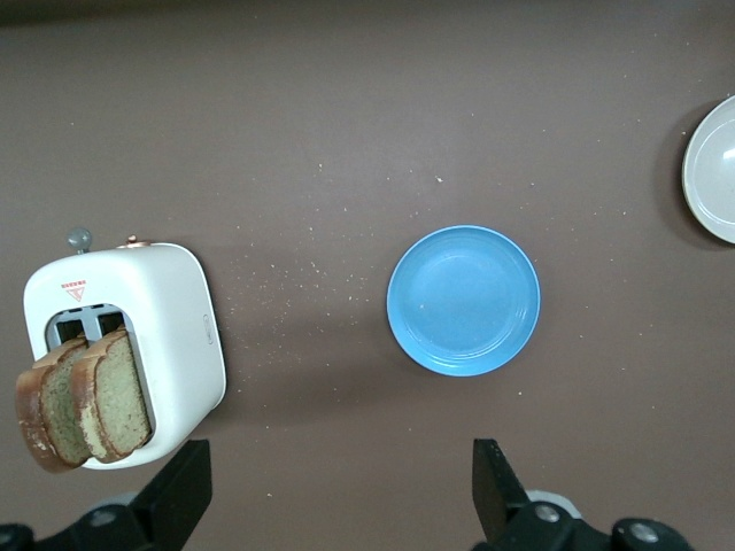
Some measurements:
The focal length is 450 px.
Taking the blue plate near (463, 289) as reference, the slice appears on the left side in the photo.
from the camera's view, the blue plate near (463, 289) is, relative to the toaster, on the right.
Compared with the slice, the blue plate near (463, 289) is, in distance from the camera, farther.
the on-screen vertical direction for getting the slice to the blue plate near (463, 289) is up
Looking at the image, the toaster is positioned relative to the slice in this vertical direction: up.
